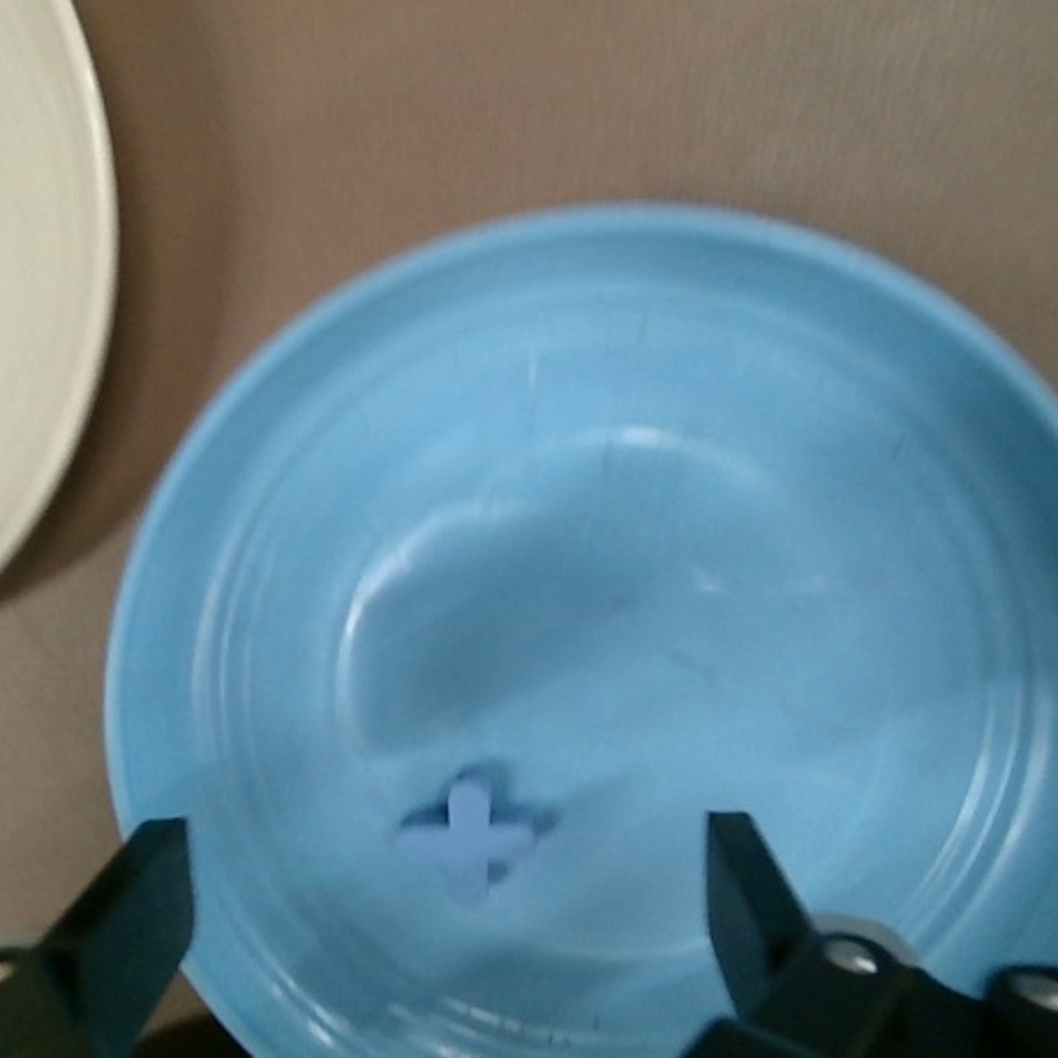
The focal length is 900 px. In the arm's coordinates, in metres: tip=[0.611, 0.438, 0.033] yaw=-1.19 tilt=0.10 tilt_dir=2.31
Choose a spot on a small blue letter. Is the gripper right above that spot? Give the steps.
Small blue letter: pixel (474, 830)
Spot straight below the gripper: (463, 774)
Offset right in the image: about 0.003 m
Offset up in the image: about -0.012 m
Image right, in the arm's axes = (cos(yaw), sin(yaw)) = (cos(-1.19), sin(-1.19)) = (0.372, -0.928)
Image up, in the arm's axes = (-sin(yaw), cos(yaw)) = (0.928, 0.372)
Move = offset right * image right + offset up * image up = 0.003 * (0.372, -0.928) + (-0.012) * (0.928, 0.372) = (-0.010, -0.007) m
Goal = tip + move = (0.611, 0.438) + (-0.010, -0.007) = (0.601, 0.431) m
Length of the move = sqrt((-0.010)^2 + (-0.007)^2) = 0.012 m
Lined up (within 0.02 m)? 0.012 < 0.02, so yes
